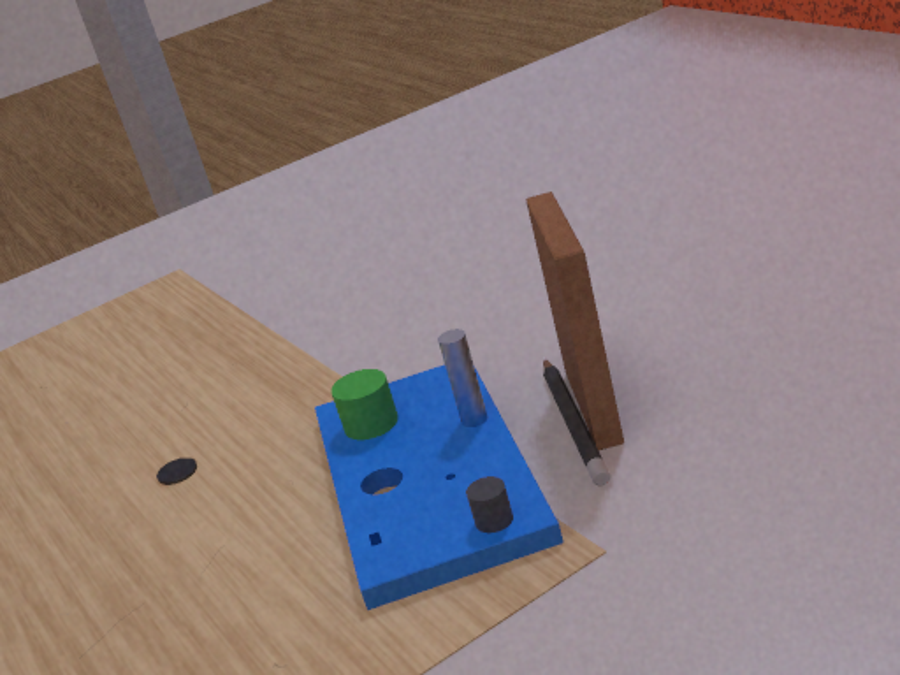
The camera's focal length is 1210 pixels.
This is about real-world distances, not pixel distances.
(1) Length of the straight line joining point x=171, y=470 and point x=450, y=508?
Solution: 6.9 inches
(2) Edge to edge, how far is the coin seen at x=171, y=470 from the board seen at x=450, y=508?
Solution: 2.6 inches
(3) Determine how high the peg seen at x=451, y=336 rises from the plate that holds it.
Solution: 1.8 inches
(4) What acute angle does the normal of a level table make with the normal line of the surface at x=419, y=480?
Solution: 0°
